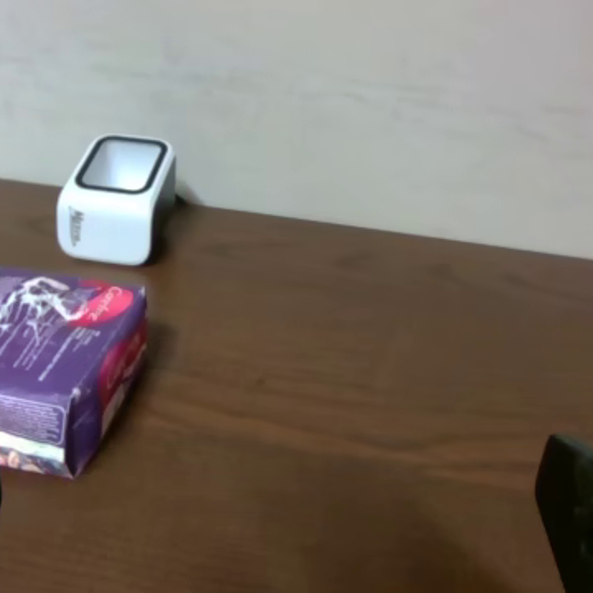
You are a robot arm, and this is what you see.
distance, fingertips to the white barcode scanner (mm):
399
